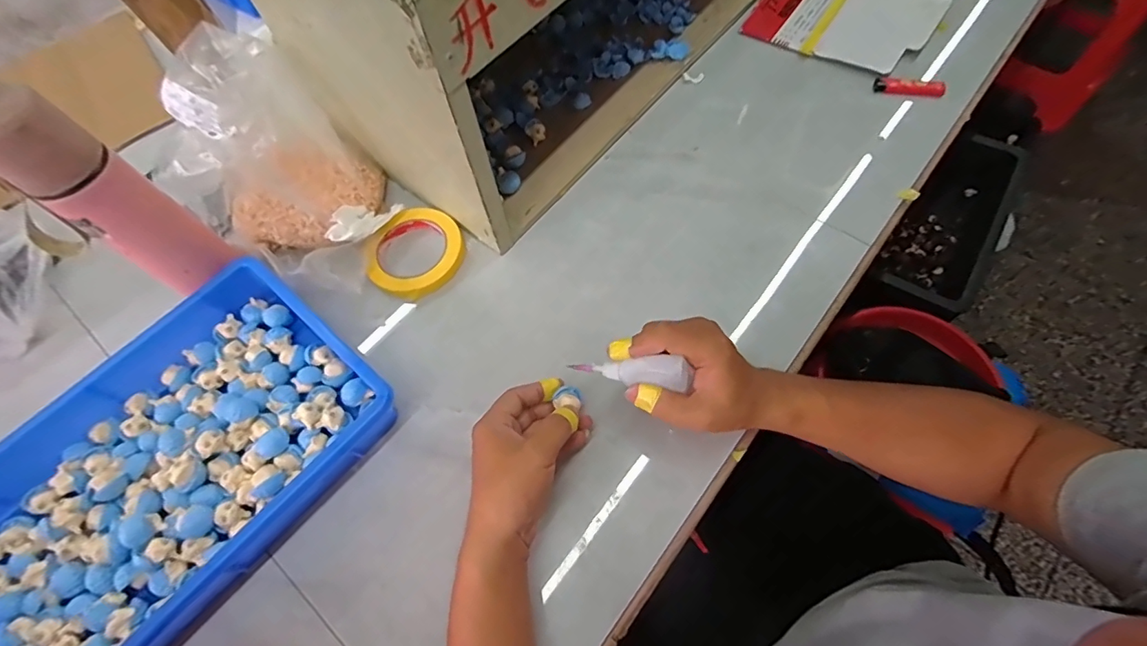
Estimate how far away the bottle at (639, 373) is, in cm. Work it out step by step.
Opposite edges: (569, 366), (693, 381)
Real size: about 10.1 cm
Size in pixels = sqrt((693 - 569)^2 + (381 - 366)^2) = 125 px
Focal length: about 490 px
Distance from the camera = focal length * real size / size in pixels = 490 * 10.1 / 125 = 39.6 cm
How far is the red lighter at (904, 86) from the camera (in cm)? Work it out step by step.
Opposite edges: (872, 84), (946, 90)
Real size: about 9.1 cm
Size in pixels = sqrt((946 - 872)^2 + (90 - 84)^2) = 74 px
Distance from the camera = focal length * real size / size in pixels = 490 * 9.1 / 74 = 60.3 cm
